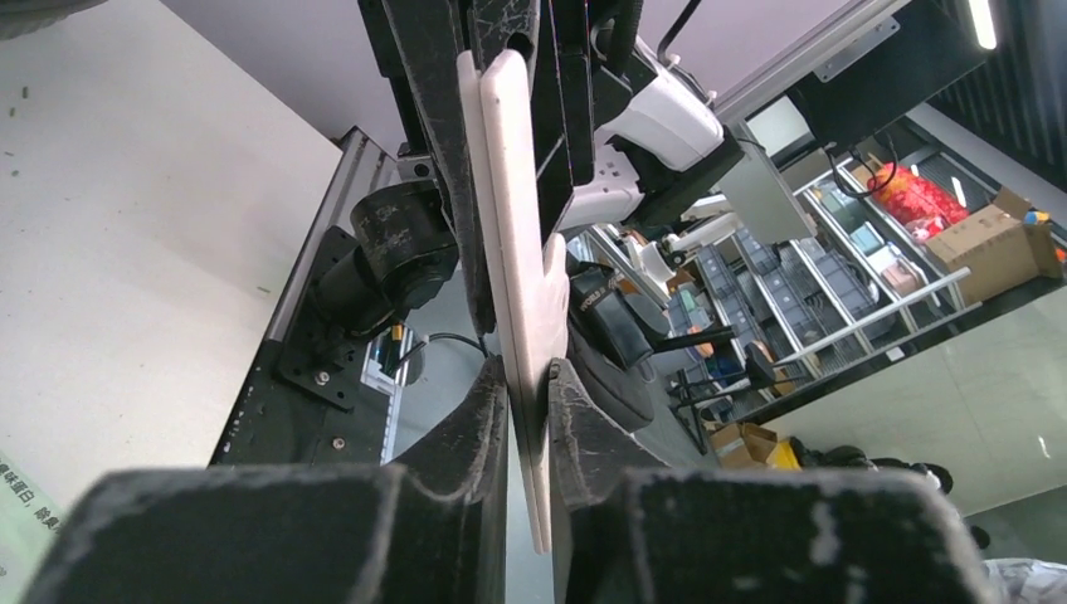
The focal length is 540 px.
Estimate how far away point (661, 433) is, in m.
3.555
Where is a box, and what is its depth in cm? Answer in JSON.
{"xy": [990, 244], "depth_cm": 338.7}
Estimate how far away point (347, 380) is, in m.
0.455
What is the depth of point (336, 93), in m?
0.668
